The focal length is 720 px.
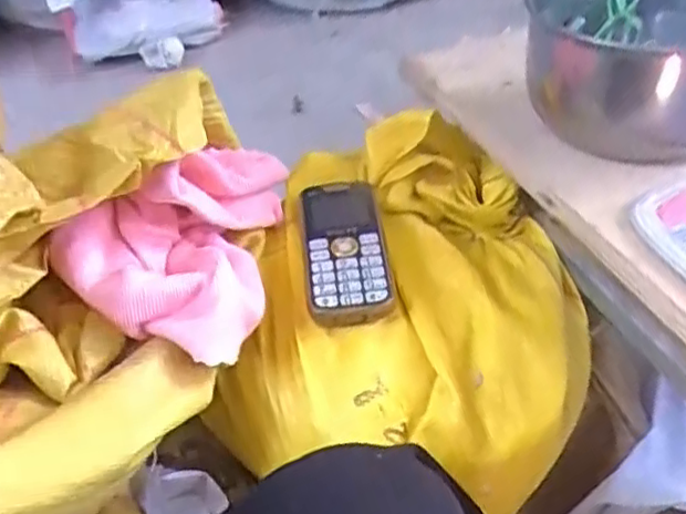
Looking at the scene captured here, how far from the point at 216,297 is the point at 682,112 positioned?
1.084ft

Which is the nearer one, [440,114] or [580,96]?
[580,96]

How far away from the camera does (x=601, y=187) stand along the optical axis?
0.483m

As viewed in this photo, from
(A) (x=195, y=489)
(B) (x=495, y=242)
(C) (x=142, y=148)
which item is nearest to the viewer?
(C) (x=142, y=148)

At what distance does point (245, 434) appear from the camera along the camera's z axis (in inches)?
18.26

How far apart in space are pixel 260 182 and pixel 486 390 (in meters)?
0.237

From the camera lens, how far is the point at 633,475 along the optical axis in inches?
20.46

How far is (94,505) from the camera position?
0.394 meters

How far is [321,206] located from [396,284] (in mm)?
96

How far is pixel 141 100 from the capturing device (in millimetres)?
500

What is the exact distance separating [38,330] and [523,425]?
305mm

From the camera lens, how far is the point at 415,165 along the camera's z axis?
0.587 metres

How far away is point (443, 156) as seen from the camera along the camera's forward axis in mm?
603

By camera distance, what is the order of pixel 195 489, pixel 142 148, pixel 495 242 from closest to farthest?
1. pixel 142 148
2. pixel 195 489
3. pixel 495 242

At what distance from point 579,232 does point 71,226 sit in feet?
1.069

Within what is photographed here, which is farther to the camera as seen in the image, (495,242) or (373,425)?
(495,242)

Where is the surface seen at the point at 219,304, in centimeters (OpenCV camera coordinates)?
(-7.8, 3.0, 45.6)

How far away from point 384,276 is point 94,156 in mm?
213

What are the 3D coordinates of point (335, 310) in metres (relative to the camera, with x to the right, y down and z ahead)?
(-0.005, 0.036, 0.478)

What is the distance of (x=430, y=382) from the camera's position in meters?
0.467

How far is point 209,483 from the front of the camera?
0.496 meters

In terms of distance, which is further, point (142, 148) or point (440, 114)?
point (440, 114)

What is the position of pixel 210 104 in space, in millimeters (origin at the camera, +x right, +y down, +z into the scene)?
(-104, -119, 567)
